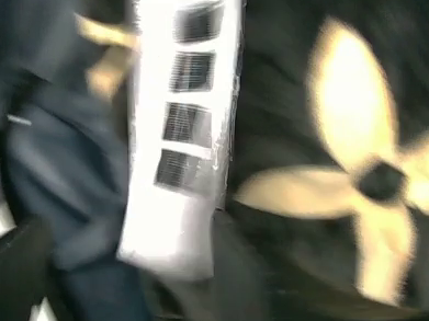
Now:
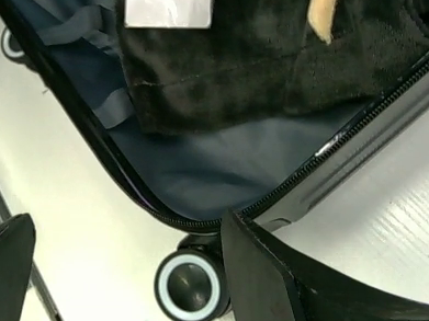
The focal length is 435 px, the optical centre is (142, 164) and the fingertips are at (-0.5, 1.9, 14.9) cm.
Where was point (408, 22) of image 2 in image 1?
out of view
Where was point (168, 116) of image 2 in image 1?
out of view
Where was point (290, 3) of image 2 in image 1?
[334, 265]
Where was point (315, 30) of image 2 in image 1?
[374, 299]
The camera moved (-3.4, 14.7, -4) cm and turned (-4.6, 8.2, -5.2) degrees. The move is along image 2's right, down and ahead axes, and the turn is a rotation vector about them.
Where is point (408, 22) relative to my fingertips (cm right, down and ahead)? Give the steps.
Match in image 1: out of view, so can't triangulate
Depth by eye ≈ 21.8 cm
Right of the camera ≈ 13.5 cm
Down from the camera ≈ -7.2 cm
From the fingertips = (right, down, depth) - fingertips = (13.5, -7.2, 21.8) - (-0.5, 1.9, 14.9) = (14.0, -9.1, 6.9) cm
Is that point where the fingertips would close? no
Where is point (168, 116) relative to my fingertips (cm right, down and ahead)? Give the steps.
Match in image 1: out of view, so can't triangulate
Depth by eye ≈ 34.7 cm
Right of the camera = (x - centre x) × depth / focal length = (168 - 142) × 34.7 / 435 = 2.1 cm
Down from the camera = (y - centre y) × depth / focal length = (116 - 164) × 34.7 / 435 = -3.8 cm
From the fingertips = (right, down, depth) - fingertips = (2.1, -3.8, 34.7) - (-0.5, 1.9, 14.9) = (2.6, -5.7, 19.8) cm
Is that point where the fingertips would close? no
